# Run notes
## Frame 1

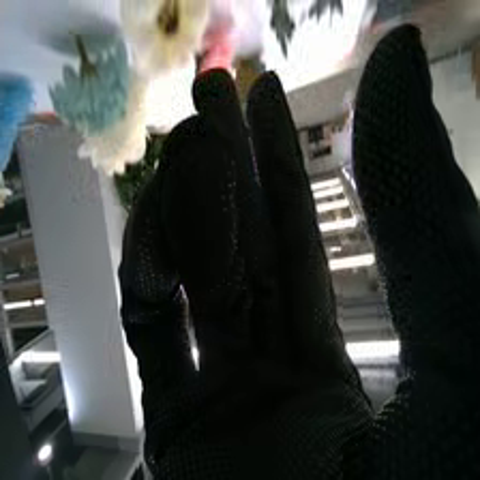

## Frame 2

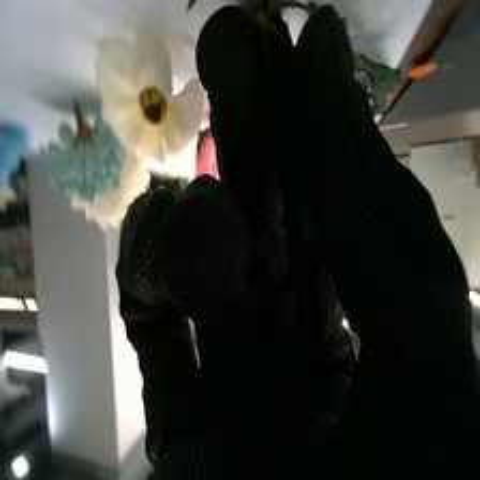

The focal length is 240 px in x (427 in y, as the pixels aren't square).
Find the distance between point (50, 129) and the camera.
Estimated at 0.176 m.
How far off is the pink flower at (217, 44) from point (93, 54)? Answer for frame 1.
roughly 0.087 m
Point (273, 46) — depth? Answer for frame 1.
It's roughly 0.224 m from the lens.
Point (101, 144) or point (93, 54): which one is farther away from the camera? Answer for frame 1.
Point (101, 144) is deeper.
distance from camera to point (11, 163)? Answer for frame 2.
Its depth is about 0.173 m.
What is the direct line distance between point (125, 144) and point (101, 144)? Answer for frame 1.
Around 0.022 m, point to point.
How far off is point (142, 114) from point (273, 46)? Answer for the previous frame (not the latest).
About 0.125 m apart.
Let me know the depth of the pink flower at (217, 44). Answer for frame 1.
The pink flower at (217, 44) sits about 0.190 m away.
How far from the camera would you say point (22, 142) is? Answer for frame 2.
Somewhere near 0.177 m.
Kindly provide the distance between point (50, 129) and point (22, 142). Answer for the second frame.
It's about 0.022 m.
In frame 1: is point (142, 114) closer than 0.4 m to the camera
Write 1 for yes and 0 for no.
1
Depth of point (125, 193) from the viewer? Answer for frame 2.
It's about 0.205 m away.
